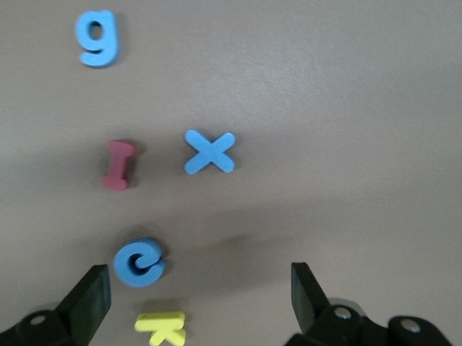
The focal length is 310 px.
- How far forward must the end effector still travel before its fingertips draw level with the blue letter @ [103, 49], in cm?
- 4.1 centimeters or so.
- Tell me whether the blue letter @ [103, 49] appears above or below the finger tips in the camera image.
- The blue letter @ [103, 49] appears above the finger tips in the camera image.
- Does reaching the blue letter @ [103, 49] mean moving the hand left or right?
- From what I can see, left.
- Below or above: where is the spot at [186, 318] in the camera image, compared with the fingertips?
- The spot at [186, 318] appears below the fingertips in the camera image.
